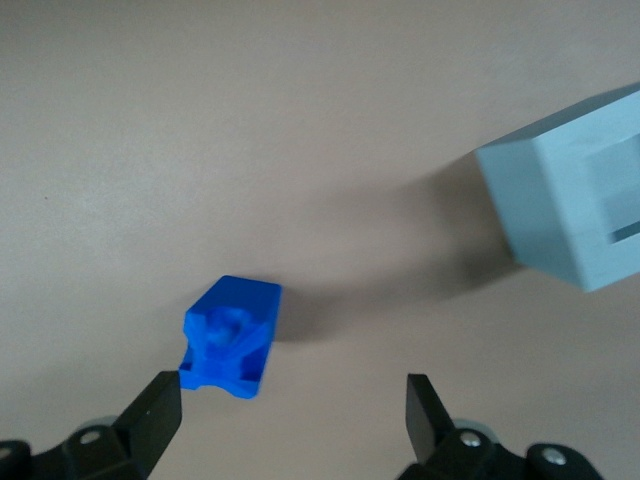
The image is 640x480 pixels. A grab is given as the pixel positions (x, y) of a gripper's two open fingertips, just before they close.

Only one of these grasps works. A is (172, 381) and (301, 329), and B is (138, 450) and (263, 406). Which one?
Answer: A

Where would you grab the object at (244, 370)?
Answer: [[170, 328], [289, 345]]

